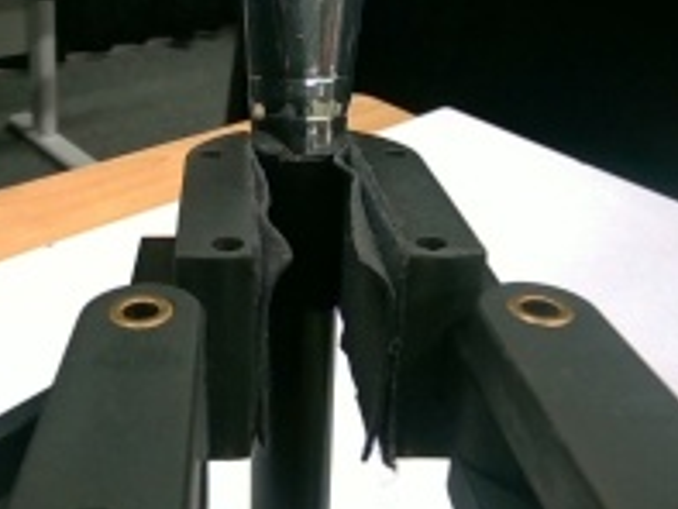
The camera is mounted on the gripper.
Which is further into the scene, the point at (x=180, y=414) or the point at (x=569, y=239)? The point at (x=569, y=239).
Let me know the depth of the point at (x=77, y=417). 2.3in.
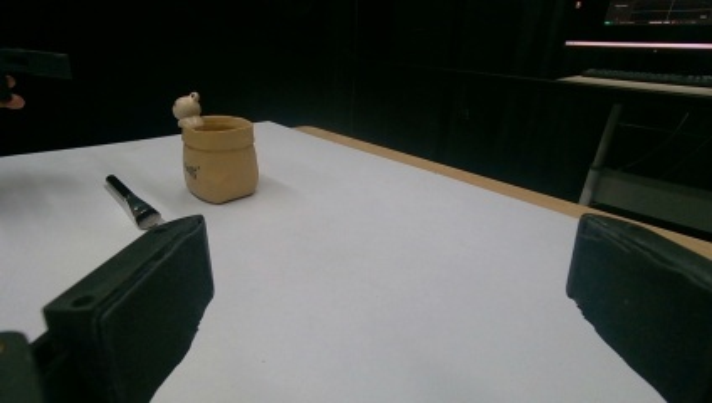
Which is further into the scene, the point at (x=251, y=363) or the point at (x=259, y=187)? The point at (x=259, y=187).
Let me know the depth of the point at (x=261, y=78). 38.7in.
